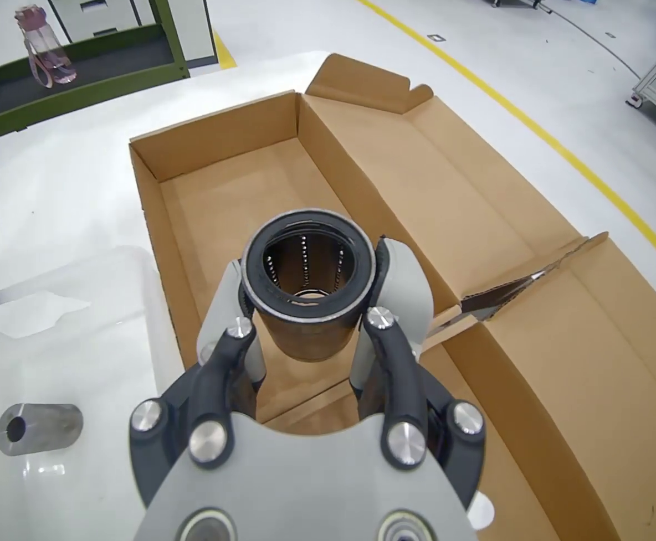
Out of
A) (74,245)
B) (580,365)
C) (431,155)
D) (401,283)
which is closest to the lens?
(401,283)

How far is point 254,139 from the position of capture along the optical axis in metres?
0.351

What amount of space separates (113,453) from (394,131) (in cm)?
48.3

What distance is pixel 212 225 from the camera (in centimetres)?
31.1

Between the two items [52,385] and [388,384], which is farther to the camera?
[52,385]

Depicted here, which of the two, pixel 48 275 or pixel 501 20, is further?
pixel 501 20

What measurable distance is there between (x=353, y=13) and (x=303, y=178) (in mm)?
2510

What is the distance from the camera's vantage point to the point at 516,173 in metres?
0.371

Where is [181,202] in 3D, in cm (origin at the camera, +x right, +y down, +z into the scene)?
(-18.6, -8.5, 32.2)

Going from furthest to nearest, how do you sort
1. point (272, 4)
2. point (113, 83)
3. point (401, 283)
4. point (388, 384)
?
point (272, 4)
point (113, 83)
point (401, 283)
point (388, 384)

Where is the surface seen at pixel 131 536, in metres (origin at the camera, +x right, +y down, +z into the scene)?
(-0.158, 0.216, 0.194)

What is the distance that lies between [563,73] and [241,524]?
301.2 centimetres

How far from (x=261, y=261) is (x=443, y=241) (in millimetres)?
200

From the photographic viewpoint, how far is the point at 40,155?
35.1cm

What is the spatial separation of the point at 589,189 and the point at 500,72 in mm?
1066

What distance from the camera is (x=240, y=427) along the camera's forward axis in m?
0.062

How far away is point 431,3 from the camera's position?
2186mm

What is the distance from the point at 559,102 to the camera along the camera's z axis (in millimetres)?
1630

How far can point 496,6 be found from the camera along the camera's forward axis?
7.752 ft

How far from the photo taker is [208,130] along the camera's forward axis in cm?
31.1

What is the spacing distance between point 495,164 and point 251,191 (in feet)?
1.163

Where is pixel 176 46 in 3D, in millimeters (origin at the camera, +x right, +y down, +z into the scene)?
(-423, -624, 665)

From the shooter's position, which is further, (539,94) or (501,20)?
(501,20)
